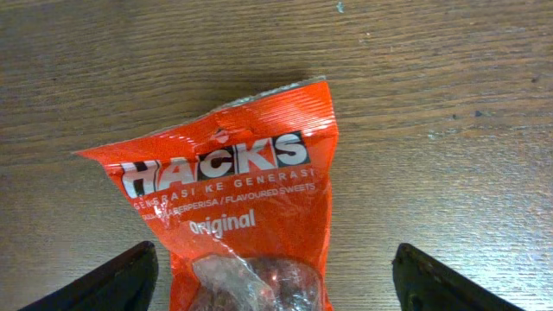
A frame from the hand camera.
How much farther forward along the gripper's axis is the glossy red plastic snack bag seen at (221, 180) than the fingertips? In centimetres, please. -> Around 3.2 cm to go.
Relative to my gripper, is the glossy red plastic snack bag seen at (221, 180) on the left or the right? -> I'm going with left.
